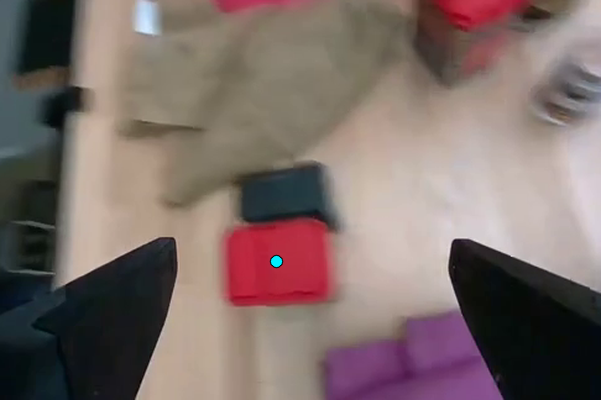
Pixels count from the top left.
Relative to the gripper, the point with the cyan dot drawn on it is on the left.
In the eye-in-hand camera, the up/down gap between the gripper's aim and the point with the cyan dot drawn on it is 6.8 cm down.
